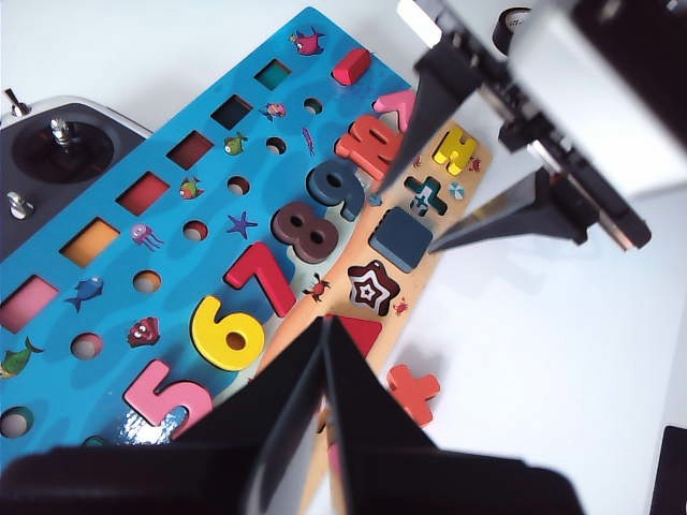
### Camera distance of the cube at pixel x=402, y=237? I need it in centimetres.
Estimated at 32.8 centimetres.

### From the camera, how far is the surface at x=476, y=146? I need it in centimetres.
It's 39.8 centimetres away.

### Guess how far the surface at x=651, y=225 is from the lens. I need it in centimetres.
Approximately 40.3 centimetres.

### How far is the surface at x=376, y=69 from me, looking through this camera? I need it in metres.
Roughly 0.391 metres.

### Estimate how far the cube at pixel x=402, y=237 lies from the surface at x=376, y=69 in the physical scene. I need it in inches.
Roughly 6.0 inches.

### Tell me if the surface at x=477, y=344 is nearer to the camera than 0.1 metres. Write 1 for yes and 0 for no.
0

